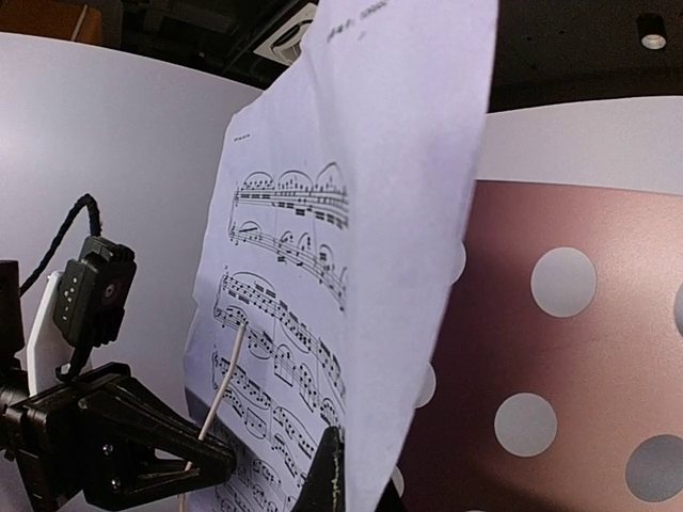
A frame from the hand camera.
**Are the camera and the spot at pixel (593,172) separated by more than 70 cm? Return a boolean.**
false

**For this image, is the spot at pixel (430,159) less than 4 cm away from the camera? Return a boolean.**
false

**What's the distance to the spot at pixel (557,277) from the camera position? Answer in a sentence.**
Its depth is about 9.1 cm.

